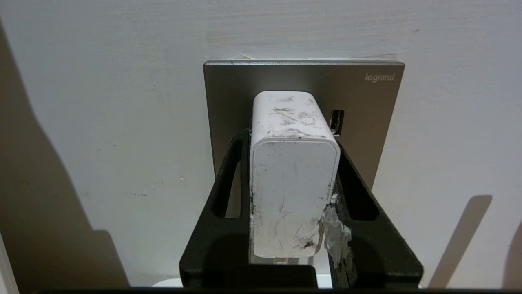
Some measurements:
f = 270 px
(1) What gripper opening do I need for the adapter, in mm? Answer in a sentence.
Solution: The real width of the adapter is roughly 30 mm.
(2) Can you estimate how far the adapter is from the grey wall socket, in mm? Answer in a sentence.
Solution: The adapter lies at a distance from the grey wall socket of about 59 mm.
(3) So how long's the adapter, in mm? Answer in a sentence.
Solution: The estimated length of the adapter is 72 mm.
